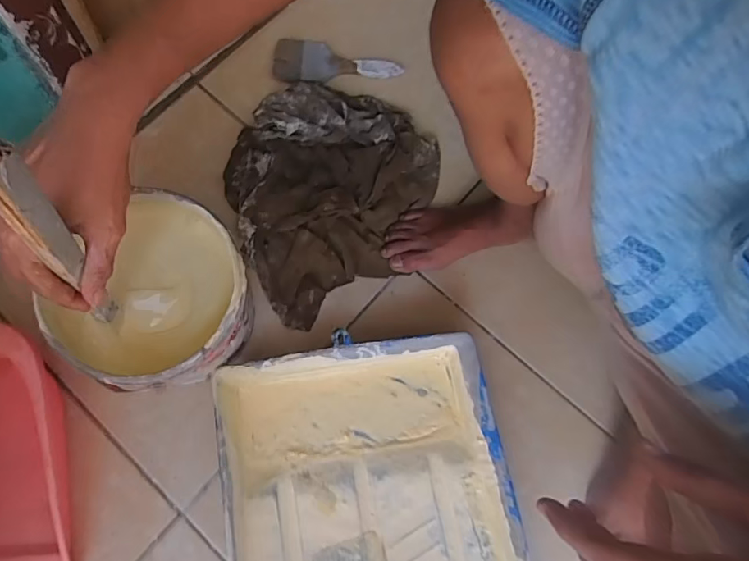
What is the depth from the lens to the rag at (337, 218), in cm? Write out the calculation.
Edges: (306, 81), (306, 332)
Physical span across the line of sight ≈ 32.7 cm
Span in the image = 332 - 81 = 251 px
Focal length ≈ 470 px
Depth = focal length × physical span / span in the image = 470 × 32.7 / 251 = 61.2 cm
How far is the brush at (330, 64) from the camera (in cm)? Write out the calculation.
Edges: (271, 66), (403, 67)
Physical span across the line of sight ≈ 19.2 cm
Span in the image = √((403 - 271)² + (67 - 66)²) = 132 px
Depth = focal length × physical span / span in the image = 470 × 19.2 / 132 = 68.4 cm
